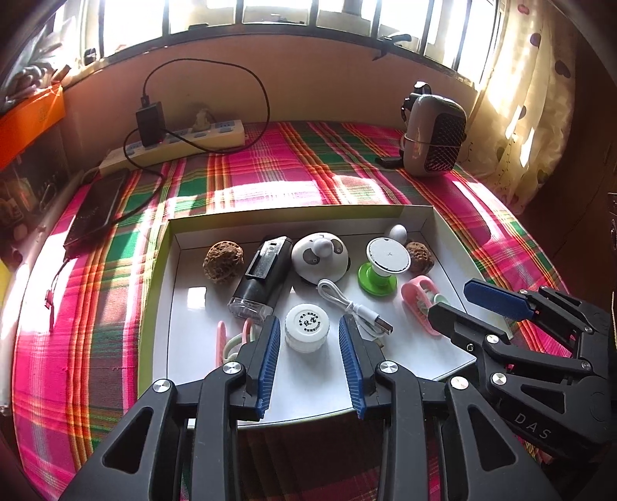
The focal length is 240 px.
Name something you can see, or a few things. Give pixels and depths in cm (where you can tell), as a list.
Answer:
- white USB cable (354,308)
- small white round jar (306,333): 13.4 cm
- white shallow box (182,308): 15.3 cm
- black charger (151,125): 26.5 cm
- panda fan (320,255): 17.3 cm
- dark phone (97,207)

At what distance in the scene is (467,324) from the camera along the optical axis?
107 millimetres

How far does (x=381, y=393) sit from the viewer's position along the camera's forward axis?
0.068 meters

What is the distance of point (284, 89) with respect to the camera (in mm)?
381

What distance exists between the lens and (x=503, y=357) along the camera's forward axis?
7.4 centimetres

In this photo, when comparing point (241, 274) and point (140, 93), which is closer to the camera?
point (241, 274)

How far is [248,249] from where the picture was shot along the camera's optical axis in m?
0.191

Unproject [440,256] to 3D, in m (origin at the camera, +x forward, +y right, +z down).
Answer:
(0.206, 0.128, -0.005)

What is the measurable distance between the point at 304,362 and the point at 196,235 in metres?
0.130

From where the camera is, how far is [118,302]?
149 millimetres

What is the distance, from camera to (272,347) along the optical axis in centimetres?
9.7

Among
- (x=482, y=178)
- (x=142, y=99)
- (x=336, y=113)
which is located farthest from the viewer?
(x=482, y=178)

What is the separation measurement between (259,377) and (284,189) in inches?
8.63

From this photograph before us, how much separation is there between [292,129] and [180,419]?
462 millimetres

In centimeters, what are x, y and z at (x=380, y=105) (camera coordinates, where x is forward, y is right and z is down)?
(45.3, 16.8, -36.6)

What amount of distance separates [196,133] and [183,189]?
0.452 feet

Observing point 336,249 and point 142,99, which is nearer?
point 336,249

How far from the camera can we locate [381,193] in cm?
27.8
